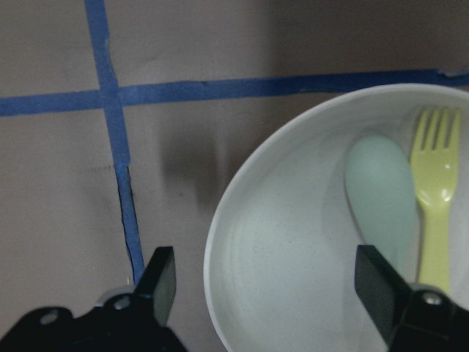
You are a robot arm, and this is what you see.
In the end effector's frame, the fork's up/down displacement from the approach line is 46 mm up.
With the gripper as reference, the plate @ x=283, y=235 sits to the right.
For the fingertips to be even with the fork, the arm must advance 33 mm.
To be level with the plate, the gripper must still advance 48 mm.
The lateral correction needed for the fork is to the right.
